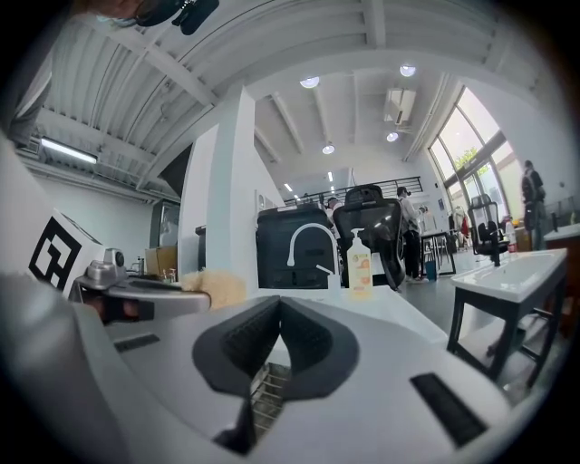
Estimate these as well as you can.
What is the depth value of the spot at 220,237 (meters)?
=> 0.70
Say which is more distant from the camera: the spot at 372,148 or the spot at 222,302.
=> spot at 372,148
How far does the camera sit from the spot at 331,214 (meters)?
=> 1.04
